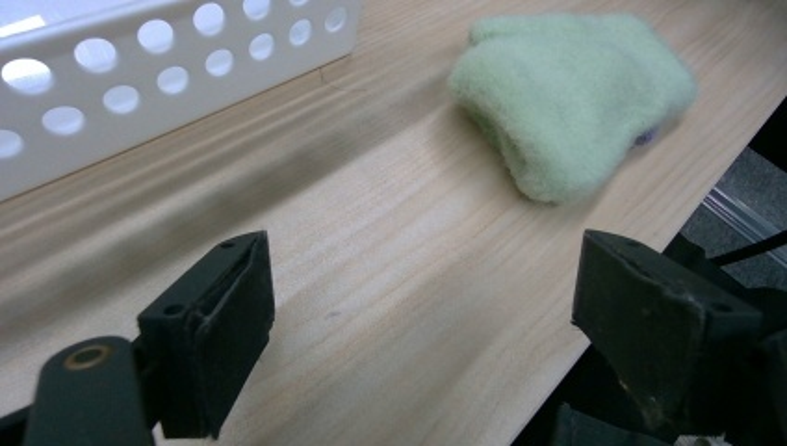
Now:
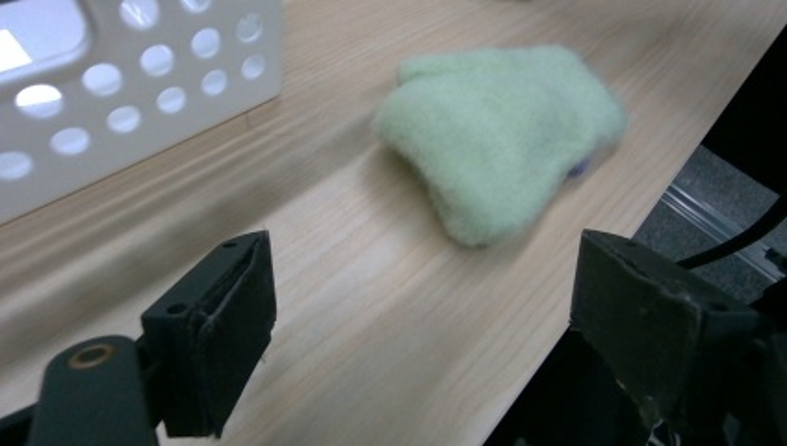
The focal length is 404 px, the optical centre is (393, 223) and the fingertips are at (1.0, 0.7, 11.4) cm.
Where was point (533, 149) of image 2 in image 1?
[608, 111]
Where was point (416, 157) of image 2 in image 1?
[497, 110]
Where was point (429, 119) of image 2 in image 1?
[510, 75]
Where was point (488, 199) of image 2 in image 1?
[566, 155]
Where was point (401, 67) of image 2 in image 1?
[475, 27]
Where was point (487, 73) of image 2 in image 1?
[560, 36]
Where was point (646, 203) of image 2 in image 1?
[712, 176]
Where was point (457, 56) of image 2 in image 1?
[530, 19]
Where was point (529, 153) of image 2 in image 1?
[604, 114]
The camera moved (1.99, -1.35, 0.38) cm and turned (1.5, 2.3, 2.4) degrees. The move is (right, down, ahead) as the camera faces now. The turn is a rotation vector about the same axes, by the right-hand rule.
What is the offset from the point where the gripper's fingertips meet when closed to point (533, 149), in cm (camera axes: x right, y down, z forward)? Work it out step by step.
In image 1: (608, 111)
Lens distortion: small
With the camera's turn undone = (608, 111) rotated by (-1.5, -2.3, -2.4) degrees = (582, 116)
Disparity in x = 582 − 533 = 49 px
Pixels from centre = 582 − 393 = 189 px
Depth = (focal length × move right − pixels from centre × move ahead) / disparity = (404 × 1.99 − 189 × 0.38) / 49 = (803.96 − 71.82) / 49 = 732.14 / 49 = 14.9 cm
Right of the camera = (x − centre x) × depth / focal length = (533 − 393) × 14.9 / 404 = 5.2 cm
Down from the camera = (y − centre y) × depth / focal length = (149 − 223) × 14.9 / 404 = -2.7 cm
Offset = (right, down, depth) − fingertips = (5.2, -2.7, 14.9) − (1.0, 0.7, 11.4) = (4.2, -3.4, 3.5) cm
Between the fingers? no
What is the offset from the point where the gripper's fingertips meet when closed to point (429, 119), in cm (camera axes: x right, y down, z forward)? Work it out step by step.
In image 1: (510, 75)
Lens distortion: small
With the camera's turn undone = (510, 75) rotated by (-1.5, -2.3, -2.4) degrees = (486, 84)
Disparity in x = 486 − 429 = 57 px
Pixels from centre = 486 − 393 = 93 px
Depth = (focal length × move right − pixels from centre × move ahead) / disparity = (404 × 1.99 − 93 × 0.38) / 57 = (803.96 − 35.34) / 57 = 768.62 / 57 = 13.5 cm
Right of the camera = (x − centre x) × depth / focal length = (429 − 393) × 13.5 / 404 = 1.2 cm
Down from the camera = (y − centre y) × depth / focal length = (119 − 223) × 13.5 / 404 = -3.5 cm
Offset = (right, down, depth) − fingertips = (1.2, -3.5, 13.5) − (1.0, 0.7, 11.4) = (0.2, -4.2, 2.1) cm
Between the fingers? no
